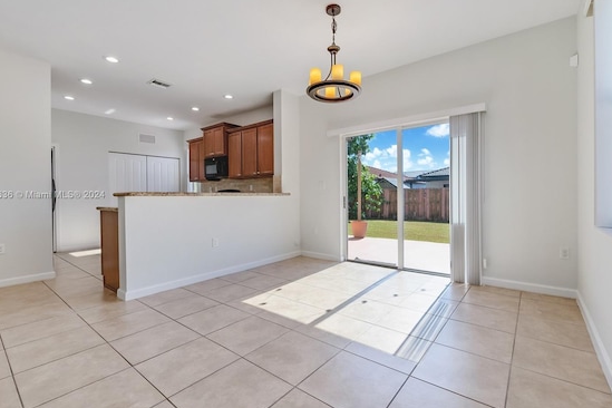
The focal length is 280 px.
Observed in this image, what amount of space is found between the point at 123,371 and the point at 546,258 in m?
3.91

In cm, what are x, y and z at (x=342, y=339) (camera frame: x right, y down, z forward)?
(29, 103, 219)

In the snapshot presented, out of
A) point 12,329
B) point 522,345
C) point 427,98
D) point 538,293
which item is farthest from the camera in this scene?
point 427,98

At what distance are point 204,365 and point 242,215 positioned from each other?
8.36 feet

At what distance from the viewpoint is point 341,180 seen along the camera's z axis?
466cm

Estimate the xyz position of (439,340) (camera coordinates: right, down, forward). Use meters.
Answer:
(1.01, 1.03, 2.12)

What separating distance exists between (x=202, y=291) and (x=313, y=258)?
2.14 metres

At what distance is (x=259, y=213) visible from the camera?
14.9 feet

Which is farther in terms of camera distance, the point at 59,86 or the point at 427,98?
the point at 59,86

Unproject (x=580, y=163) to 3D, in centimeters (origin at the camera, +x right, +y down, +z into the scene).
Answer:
(268, -40, 262)

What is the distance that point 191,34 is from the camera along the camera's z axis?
3.21m

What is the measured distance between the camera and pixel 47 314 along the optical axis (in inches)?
110

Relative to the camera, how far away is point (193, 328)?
2446mm

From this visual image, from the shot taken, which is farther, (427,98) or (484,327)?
(427,98)

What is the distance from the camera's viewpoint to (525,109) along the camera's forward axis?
2988 millimetres

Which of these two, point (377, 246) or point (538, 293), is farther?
point (377, 246)

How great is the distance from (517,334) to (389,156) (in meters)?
2.72

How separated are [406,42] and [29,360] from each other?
175 inches

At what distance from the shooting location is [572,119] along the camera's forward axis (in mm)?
2729

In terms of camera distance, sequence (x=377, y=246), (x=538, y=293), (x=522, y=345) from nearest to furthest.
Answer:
1. (x=522, y=345)
2. (x=538, y=293)
3. (x=377, y=246)

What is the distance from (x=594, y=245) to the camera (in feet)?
6.86

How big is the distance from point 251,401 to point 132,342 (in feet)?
3.97

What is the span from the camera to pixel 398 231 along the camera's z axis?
161 inches
